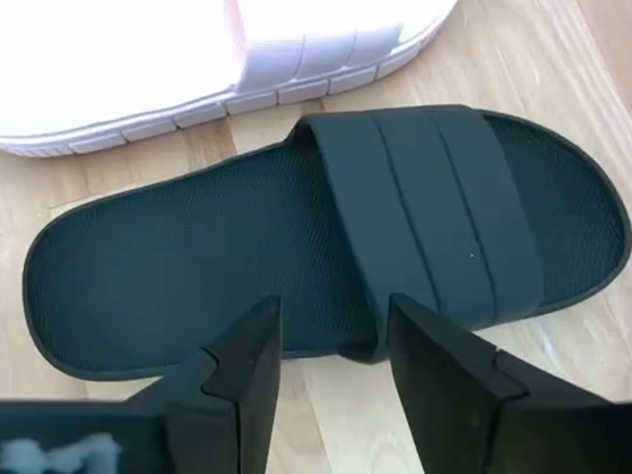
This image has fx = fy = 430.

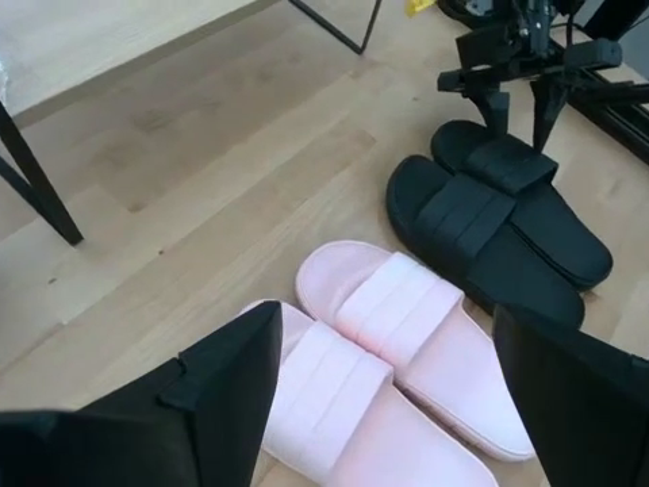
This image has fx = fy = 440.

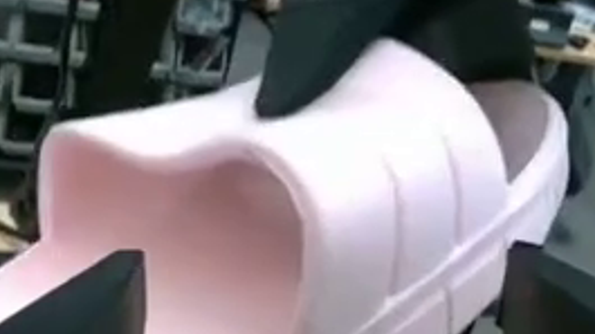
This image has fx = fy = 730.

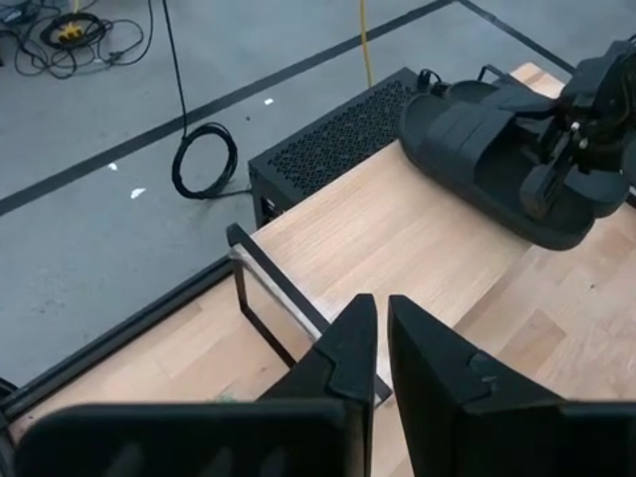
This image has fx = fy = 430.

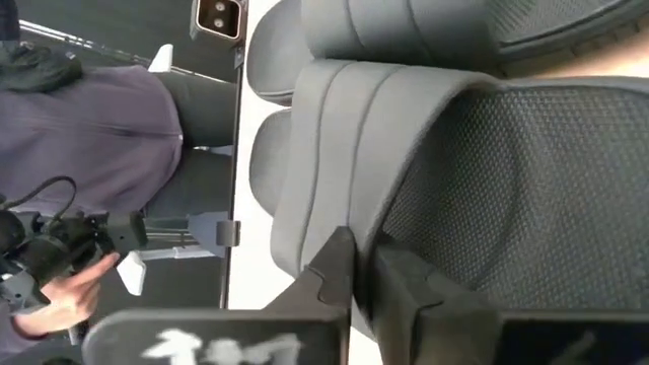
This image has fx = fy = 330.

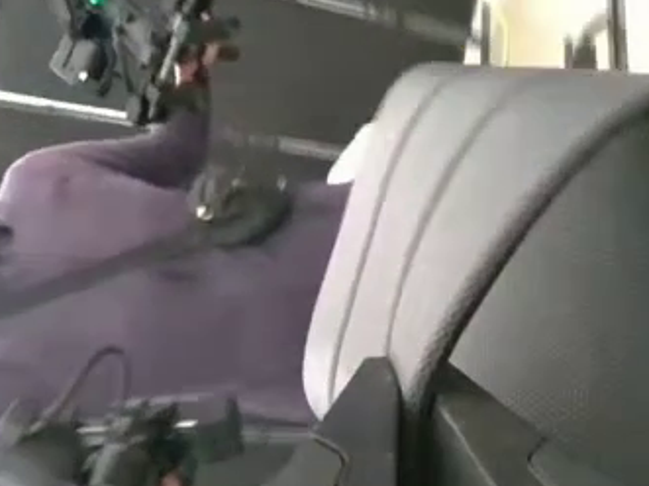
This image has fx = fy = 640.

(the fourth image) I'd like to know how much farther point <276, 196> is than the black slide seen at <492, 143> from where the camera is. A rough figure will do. The camera's distance to point <276, 196> is greater than its distance to the black slide seen at <492, 143> by 62 cm.
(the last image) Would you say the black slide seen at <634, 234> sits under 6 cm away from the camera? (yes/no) no
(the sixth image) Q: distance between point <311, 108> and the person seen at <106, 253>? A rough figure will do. From point <311, 108> to the person seen at <106, 253> it is 166 cm.
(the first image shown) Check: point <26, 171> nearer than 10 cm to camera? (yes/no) no
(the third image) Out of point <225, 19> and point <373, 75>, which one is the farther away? When point <225, 19> and point <373, 75> are compared by camera distance, the farther is point <225, 19>.
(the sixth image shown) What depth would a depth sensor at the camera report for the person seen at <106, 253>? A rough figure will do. The range from the camera to the person seen at <106, 253> is 75 cm.
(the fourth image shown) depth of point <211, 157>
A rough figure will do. The distance from the camera to point <211, 157> is 177 cm.
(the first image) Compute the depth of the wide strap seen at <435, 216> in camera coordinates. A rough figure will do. The wide strap seen at <435, 216> lies at roughly 14 cm from the camera.
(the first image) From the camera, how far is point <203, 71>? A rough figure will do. From the lens, point <203, 71> is about 18 cm away.
